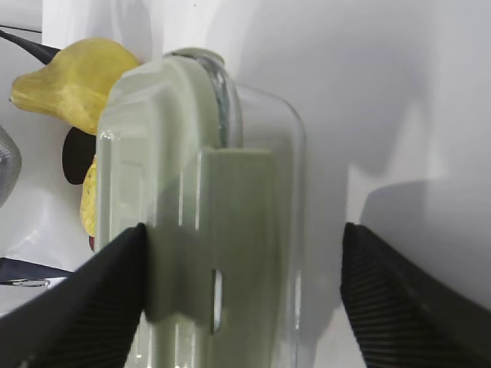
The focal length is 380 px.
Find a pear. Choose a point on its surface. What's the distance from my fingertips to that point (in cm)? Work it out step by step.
Where the fingertips would meet: at (243, 248), depth ≈ 12.1 cm
Pear: at (70, 88), depth ≈ 27.5 cm
Forward = object depth − fingertip depth = 27.5 − 12.1 = 15.4 cm
Right of the fingertips ≈ -12.7 cm
Down from the fingertips ≈ -8.5 cm
Straight-line distance = √(forward² + right² + down²) = √(15.4² + (-12.7)² + (-8.5)²) = 21.7 cm
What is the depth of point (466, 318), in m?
0.070
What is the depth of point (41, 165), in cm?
32.0
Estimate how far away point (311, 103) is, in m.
0.148
